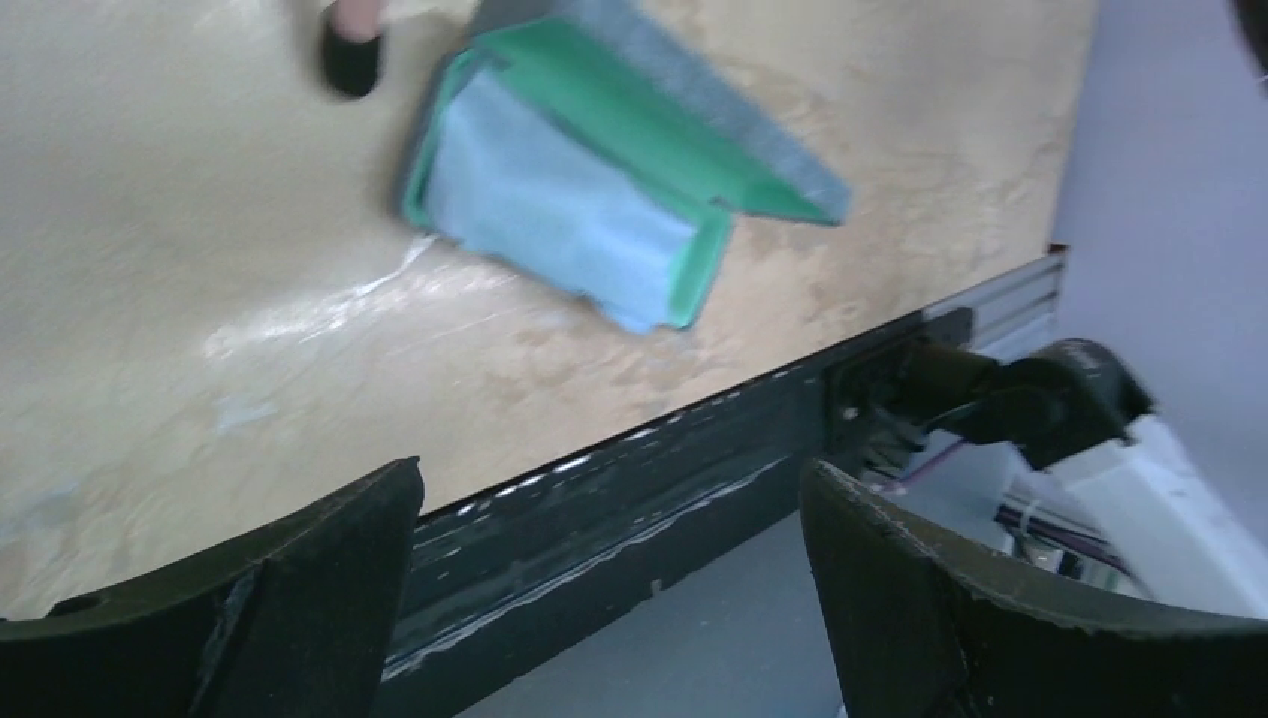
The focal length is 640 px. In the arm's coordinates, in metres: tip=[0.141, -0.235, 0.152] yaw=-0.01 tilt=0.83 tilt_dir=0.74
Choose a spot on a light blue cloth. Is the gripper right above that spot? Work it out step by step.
Light blue cloth: pixel (530, 201)
Spot straight below the gripper: (394, 336)
Gap right in the picture ≈ 0.055 m
Gap up in the picture ≈ 0.051 m
Picture right, in the arm's axes = (cos(yaw), sin(yaw)) = (cos(-0.01), sin(-0.01)) = (1.000, -0.010)
Picture up, in the arm's axes = (-sin(yaw), cos(yaw)) = (0.010, 1.000)
Move = gap right × picture right + gap up × picture up = 0.055 × (1.000, -0.010) + 0.051 × (0.010, 1.000) = (0.056, 0.050) m
New position = tip + move = (0.141, -0.235) + (0.056, 0.050) = (0.197, -0.185) m
Length of the move = √(0.056² + 0.050²) = 0.075 m
Lined up (within 0.02 m)? 0.075 ≥ 0.02, so no
